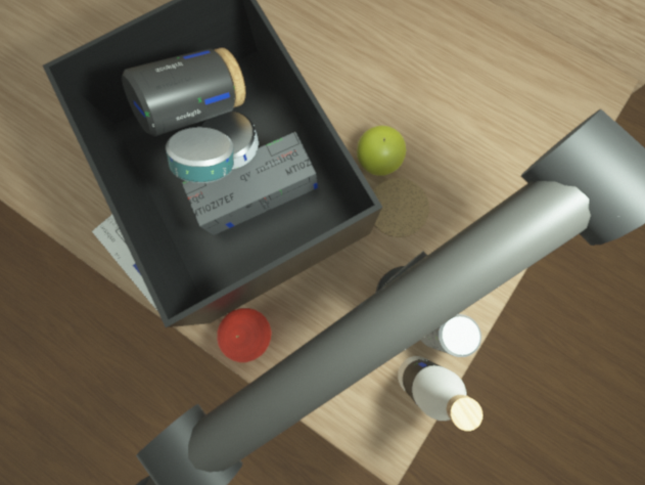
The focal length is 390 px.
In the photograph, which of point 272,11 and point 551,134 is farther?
point 272,11

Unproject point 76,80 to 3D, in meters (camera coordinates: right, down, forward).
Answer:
(-0.361, -0.238, 0.574)

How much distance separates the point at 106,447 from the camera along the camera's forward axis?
1.215 metres

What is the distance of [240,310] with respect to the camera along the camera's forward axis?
22.96 inches

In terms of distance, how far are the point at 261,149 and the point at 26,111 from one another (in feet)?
1.528

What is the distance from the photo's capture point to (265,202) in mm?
616

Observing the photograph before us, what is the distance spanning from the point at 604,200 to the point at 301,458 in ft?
3.885

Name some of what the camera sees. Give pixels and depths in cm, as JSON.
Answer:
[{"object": "jar", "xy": [184, 89], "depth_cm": 49.9}, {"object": "can", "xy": [456, 337], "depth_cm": 49.1}, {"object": "box", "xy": [254, 185], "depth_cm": 59.5}, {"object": "bottle", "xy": [439, 392], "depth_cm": 43.8}]

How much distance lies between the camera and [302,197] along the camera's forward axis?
664mm

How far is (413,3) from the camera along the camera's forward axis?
0.726 meters

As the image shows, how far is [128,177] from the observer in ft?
1.996

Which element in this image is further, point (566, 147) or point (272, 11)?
point (272, 11)

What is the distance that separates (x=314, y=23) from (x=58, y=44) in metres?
0.480

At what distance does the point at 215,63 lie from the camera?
51.8 centimetres

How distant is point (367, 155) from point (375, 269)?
184 mm

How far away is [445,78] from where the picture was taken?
698 millimetres

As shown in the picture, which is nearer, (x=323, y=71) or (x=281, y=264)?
(x=281, y=264)

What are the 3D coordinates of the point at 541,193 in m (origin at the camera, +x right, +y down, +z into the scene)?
(0.156, -0.035, 0.280)
